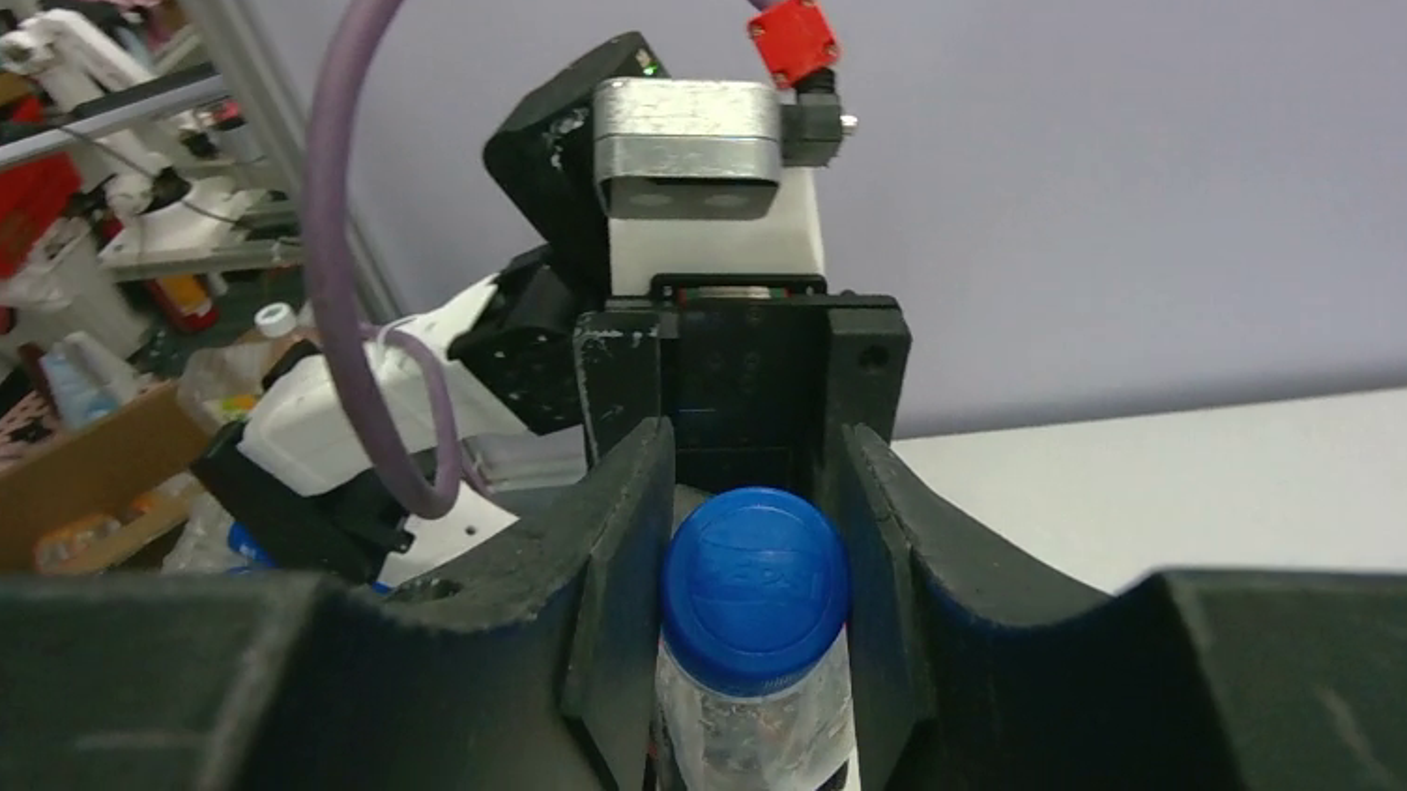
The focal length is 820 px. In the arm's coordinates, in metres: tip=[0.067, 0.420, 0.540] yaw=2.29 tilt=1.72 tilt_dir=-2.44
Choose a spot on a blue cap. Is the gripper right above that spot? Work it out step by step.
Blue cap: at (756, 561)
Where the gripper would land: below the image
Offset right in the image ~ 0.001 m
Offset up in the image ~ -0.029 m (measured parallel to the ground, though from here the point appears above the landing spot)
Image right, in the arm's axes = (cos(yaw), sin(yaw)) = (cos(2.29), sin(2.29)) = (-0.659, 0.752)
Image up, in the arm's axes = (-sin(yaw), cos(yaw)) = (-0.752, -0.659)
Move = offset right * image right + offset up * image up = 0.001 * (-0.659, 0.752) + (-0.029) * (-0.752, -0.659) = (0.021, 0.020) m
New position = tip + move = (0.067, 0.420) + (0.021, 0.020) = (0.088, 0.440) m
Length of the move = sqrt(0.021**2 + 0.020**2) = 0.029 m
Lined up (within 0.02 m)? 0.029 >= 0.02, so no
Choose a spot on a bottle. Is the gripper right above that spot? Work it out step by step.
Bottle: at (751, 670)
Where the gripper would land: below the image
Offset right in the image ~ 0.000 m
Offset up in the image ~ -0.043 m (measured parallel to the ground, though from here the point appears above the landing spot)
Image right, in the arm's axes = (cos(yaw), sin(yaw)) = (cos(2.29), sin(2.29)) = (-0.659, 0.752)
Image up, in the arm's axes = (-sin(yaw), cos(yaw)) = (-0.752, -0.659)
Move = offset right * image right + offset up * image up = 0.000 * (-0.659, 0.752) + (-0.043) * (-0.752, -0.659) = (0.032, 0.028) m
New position = tip + move = (0.067, 0.420) + (0.032, 0.028) = (0.099, 0.448) m
Length of the move = sqrt(0.032**2 + 0.028**2) = 0.043 m
Lined up (within 0.02 m)? 0.043 >= 0.02, so no
